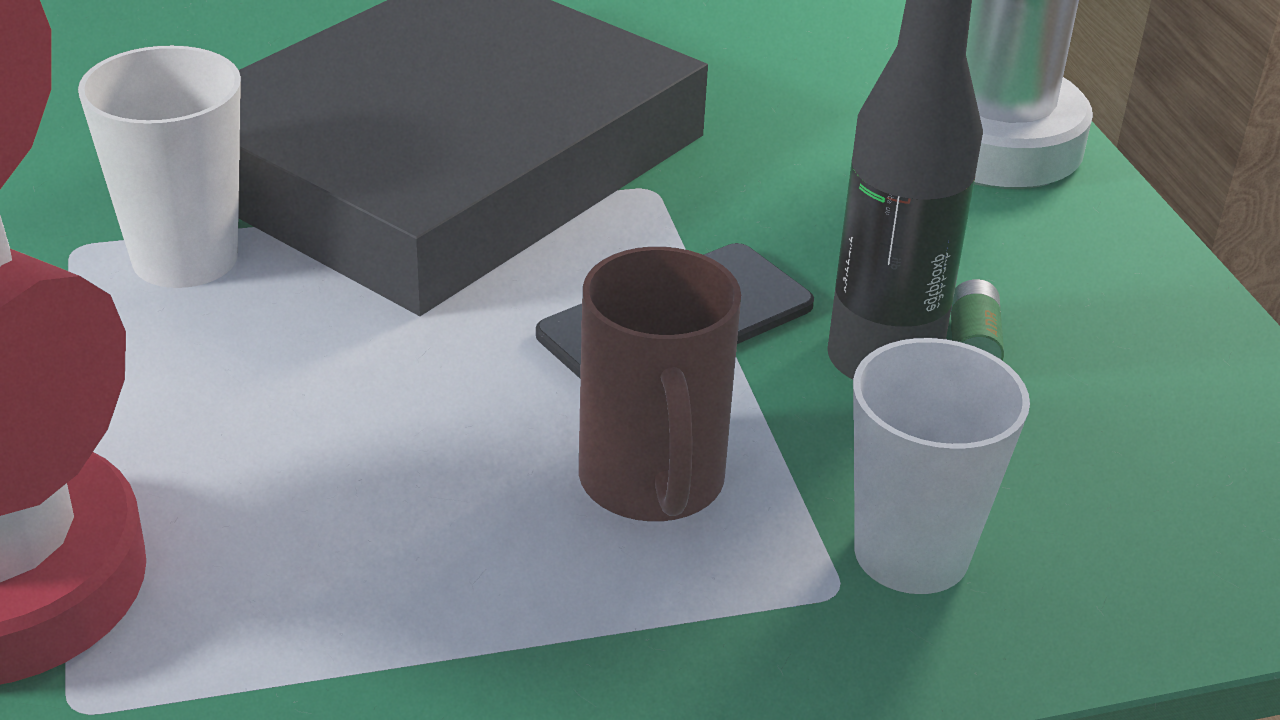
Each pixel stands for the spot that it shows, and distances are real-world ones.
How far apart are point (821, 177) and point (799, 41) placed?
0.173 m

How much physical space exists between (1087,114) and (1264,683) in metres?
0.422

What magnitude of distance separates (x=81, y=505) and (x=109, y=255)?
0.246 metres

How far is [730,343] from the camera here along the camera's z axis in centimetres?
78.4

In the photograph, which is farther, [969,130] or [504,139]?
[504,139]

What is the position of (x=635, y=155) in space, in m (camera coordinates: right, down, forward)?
(-0.003, -0.120, 1.048)

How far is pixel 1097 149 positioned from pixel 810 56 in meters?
0.203

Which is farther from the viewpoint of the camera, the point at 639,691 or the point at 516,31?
the point at 516,31

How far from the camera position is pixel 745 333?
932 mm

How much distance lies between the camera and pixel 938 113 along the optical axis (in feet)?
2.690

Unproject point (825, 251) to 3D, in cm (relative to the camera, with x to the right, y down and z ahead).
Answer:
(10.5, -6.1, 100.8)

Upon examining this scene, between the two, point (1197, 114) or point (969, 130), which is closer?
point (969, 130)

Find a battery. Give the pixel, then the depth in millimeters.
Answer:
(978, 317), 919 millimeters

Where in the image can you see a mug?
[656,381]

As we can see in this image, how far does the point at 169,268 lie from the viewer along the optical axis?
0.946m

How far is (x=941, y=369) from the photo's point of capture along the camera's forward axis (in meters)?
0.791

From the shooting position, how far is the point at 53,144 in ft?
3.498

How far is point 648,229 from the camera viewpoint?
3.339 ft

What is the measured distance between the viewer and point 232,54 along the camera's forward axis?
1.162 meters
